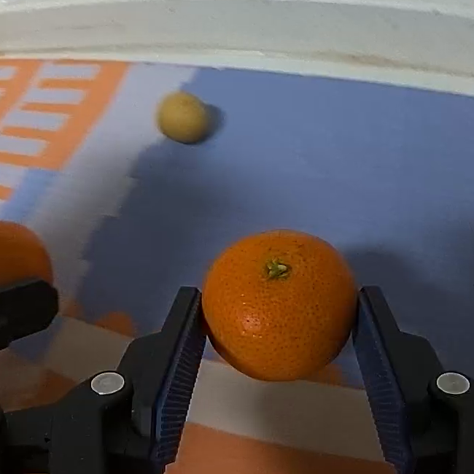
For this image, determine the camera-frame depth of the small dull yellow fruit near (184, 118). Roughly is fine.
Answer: approximately 9 inches
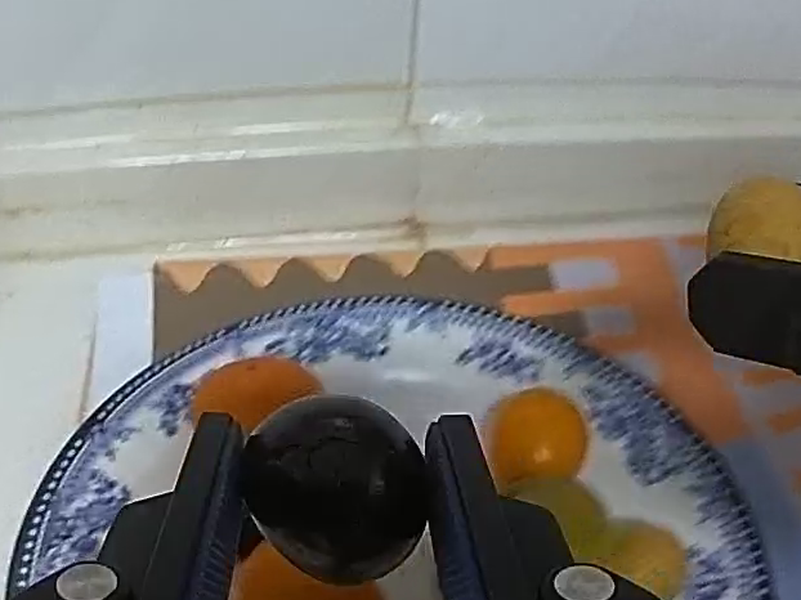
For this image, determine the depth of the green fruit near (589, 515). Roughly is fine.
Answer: approximately 7 inches
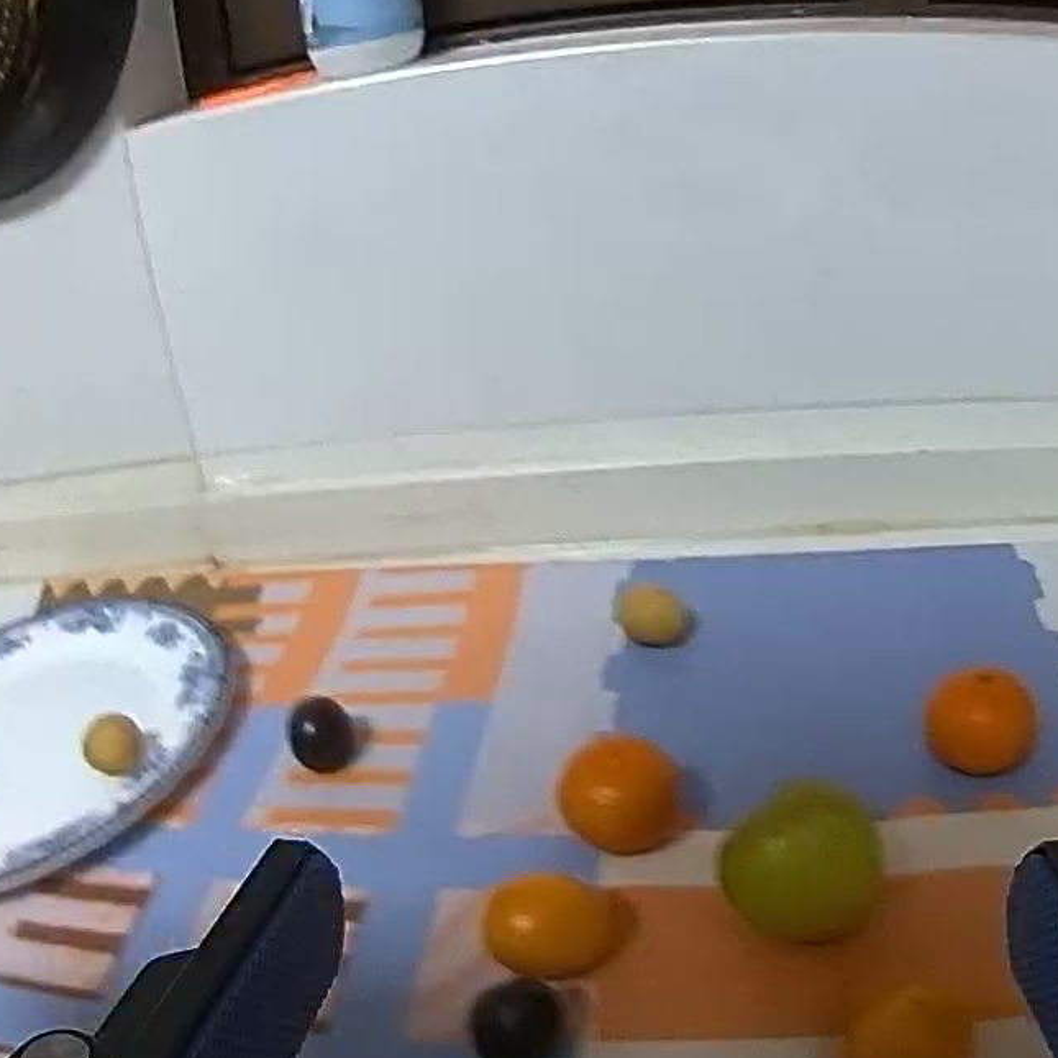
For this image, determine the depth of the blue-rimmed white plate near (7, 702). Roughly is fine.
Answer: approximately 17 inches
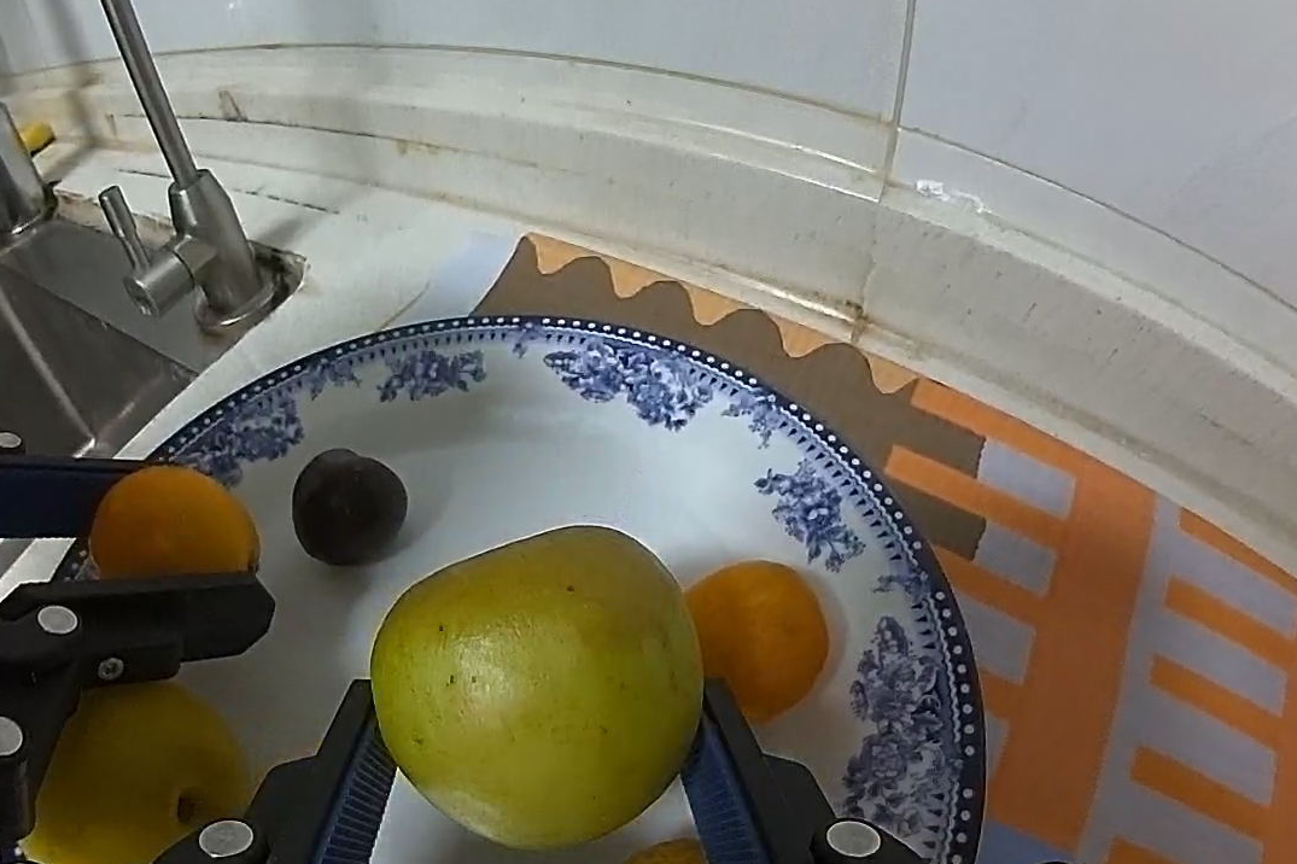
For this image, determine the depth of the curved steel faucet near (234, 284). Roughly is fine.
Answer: approximately 10 inches
